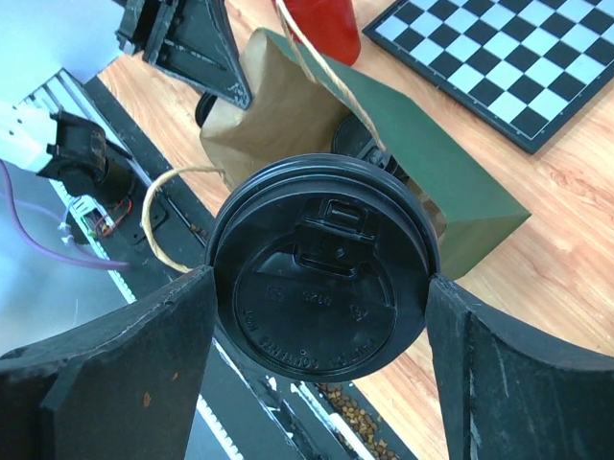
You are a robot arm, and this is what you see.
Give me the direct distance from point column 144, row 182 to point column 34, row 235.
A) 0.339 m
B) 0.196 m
B)
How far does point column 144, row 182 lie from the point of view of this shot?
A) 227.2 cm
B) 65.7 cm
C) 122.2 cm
B)
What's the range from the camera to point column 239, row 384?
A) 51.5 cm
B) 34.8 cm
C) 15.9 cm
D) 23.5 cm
A)
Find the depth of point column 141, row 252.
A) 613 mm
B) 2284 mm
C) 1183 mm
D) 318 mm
A)
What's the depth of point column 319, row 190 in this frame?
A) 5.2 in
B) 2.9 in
A)
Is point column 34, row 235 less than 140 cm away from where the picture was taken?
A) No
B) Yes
B)
